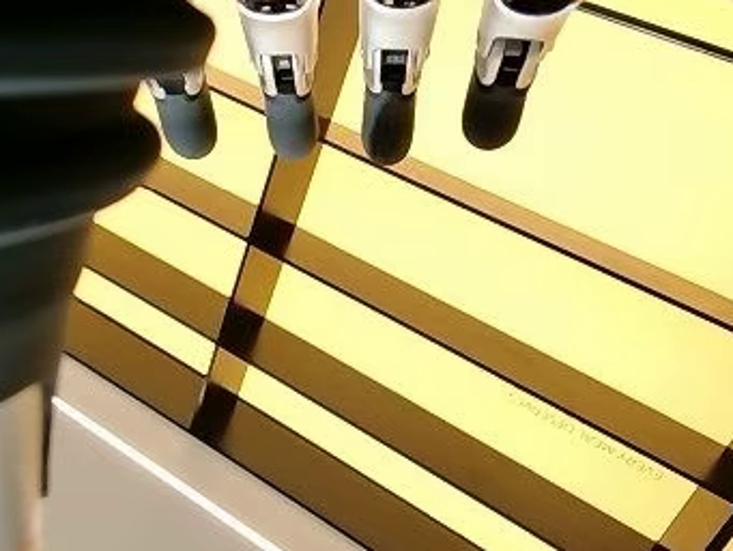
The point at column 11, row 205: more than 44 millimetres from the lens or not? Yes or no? yes
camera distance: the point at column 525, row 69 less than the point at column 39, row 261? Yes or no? no
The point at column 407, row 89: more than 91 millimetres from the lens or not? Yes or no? yes
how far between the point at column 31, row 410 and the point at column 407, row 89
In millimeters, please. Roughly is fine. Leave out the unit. 132
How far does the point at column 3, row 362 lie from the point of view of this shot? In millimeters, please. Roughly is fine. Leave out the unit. 64
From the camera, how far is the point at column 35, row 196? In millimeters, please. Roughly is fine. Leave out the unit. 59
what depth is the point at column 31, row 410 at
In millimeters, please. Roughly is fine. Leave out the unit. 70
